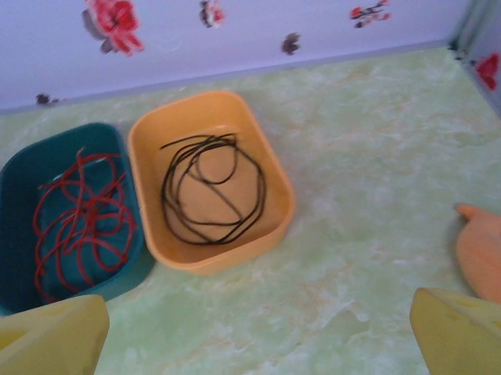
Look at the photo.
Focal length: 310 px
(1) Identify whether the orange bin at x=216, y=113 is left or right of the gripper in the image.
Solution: Left
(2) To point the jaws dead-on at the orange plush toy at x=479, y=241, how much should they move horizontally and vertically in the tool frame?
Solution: 22.8 centimeters right; 10.6 centimeters down
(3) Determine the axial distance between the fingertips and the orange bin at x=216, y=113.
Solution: 38.9 centimeters
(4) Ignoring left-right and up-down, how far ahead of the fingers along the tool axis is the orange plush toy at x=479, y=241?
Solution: 18.6 centimeters
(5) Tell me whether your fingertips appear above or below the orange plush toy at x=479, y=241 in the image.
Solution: Below
